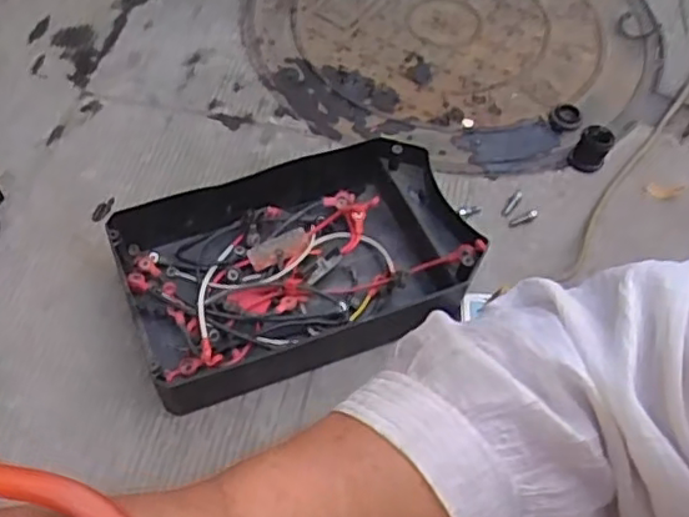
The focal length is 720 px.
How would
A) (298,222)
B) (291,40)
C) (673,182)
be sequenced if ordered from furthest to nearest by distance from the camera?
(291,40) > (673,182) > (298,222)

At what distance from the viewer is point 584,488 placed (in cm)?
30.3

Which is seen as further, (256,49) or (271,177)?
(256,49)

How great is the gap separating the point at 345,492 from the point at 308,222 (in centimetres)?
58.1

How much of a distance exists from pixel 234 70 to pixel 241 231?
300 mm

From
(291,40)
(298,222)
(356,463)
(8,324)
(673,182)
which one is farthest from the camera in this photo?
(291,40)

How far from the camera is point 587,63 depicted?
3.604 ft

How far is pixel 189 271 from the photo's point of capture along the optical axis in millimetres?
786

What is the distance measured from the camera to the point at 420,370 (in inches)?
11.77

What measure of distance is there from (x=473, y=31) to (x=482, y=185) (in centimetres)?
33.1

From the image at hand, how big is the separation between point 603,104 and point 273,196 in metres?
0.49

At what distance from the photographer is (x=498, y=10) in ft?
3.81

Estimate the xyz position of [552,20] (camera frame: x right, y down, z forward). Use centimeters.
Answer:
(31.9, -36.8, 115.1)

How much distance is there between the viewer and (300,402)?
0.72 meters

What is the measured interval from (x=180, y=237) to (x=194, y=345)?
0.15 meters

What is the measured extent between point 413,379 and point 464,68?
84.6cm

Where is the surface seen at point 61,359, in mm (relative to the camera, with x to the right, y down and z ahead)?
(-297, 105, 731)

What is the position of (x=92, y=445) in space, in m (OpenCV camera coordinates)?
(-0.244, 0.181, 0.679)

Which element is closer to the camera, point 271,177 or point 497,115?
point 271,177

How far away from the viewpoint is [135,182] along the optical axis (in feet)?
2.83

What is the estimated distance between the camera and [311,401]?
72.5 centimetres

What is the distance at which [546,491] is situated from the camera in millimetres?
293

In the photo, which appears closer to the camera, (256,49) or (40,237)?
(40,237)
